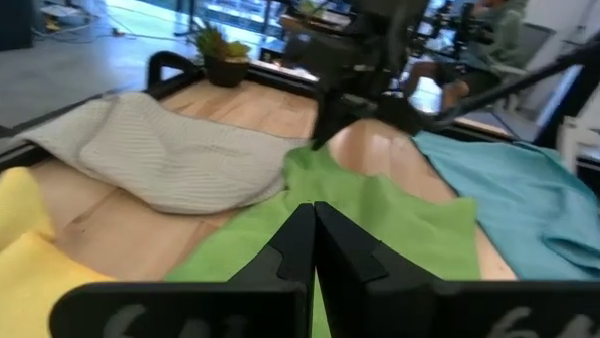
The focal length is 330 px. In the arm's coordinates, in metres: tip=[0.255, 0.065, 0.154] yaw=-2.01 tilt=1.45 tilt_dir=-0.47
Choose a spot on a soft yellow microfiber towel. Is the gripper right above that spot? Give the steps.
Soft yellow microfiber towel: pixel (15, 273)
Going straight down, the gripper lands: below the image
Offset right in the image ≈ -0.170 m
Offset up in the image ≈ 0.076 m
Image right, in the arm's axes = (cos(yaw), sin(yaw)) = (cos(-2.01), sin(-2.01)) = (-0.425, -0.905)
Image up, in the arm's axes = (-sin(yaw), cos(yaw)) = (0.905, -0.425)
Move = offset right · image right + offset up · image up = -0.170 · (-0.425, -0.905) + 0.076 · (0.905, -0.425) = (0.141, 0.122) m
Goal = tip + move = (0.255, 0.065) + (0.141, 0.122) = (0.396, 0.187) m
Length of the move = √(0.141² + 0.122²) = 0.186 m
Lined up (within 0.02 m)? 0.186 ≥ 0.02, so no
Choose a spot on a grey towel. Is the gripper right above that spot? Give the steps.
Grey towel: pixel (199, 166)
Going straight down, the gripper lands: below the image
Offset right in the image ≈ -0.083 m
Offset up in the image ≈ 0.258 m
Image right, in the arm's axes = (cos(yaw), sin(yaw)) = (cos(-2.01), sin(-2.01)) = (-0.425, -0.905)
Image up, in the arm's axes = (-sin(yaw), cos(yaw)) = (0.905, -0.425)
Move = offset right · image right + offset up · image up = -0.083 · (-0.425, -0.905) + 0.258 · (0.905, -0.425) = (0.269, -0.035) m
Goal = tip + move = (0.255, 0.065) + (0.269, -0.035) = (0.524, 0.030) m
Length of the move = √(0.269² + (-0.035)²) = 0.271 m
Lined up (within 0.02 m)? 0.271 ≥ 0.02, so no
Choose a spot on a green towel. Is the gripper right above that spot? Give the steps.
Green towel: pixel (426, 230)
Going straight down, the gripper lands: below the image
Offset right in the image ≈ 0.200 m
Offset up in the image ≈ 0.222 m
Image right, in the arm's axes = (cos(yaw), sin(yaw)) = (cos(-2.01), sin(-2.01)) = (-0.425, -0.905)
Image up, in the arm's axes = (-sin(yaw), cos(yaw)) = (0.905, -0.425)
Move = offset right · image right + offset up · image up = 0.200 · (-0.425, -0.905) + 0.222 · (0.905, -0.425) = (0.116, -0.275) m
Goal = tip + move = (0.255, 0.065) + (0.116, -0.275) = (0.371, -0.210) m
Length of the move = √(0.116² + (-0.275)²) = 0.298 m
Lined up (within 0.02 m)? 0.298 ≥ 0.02, so no
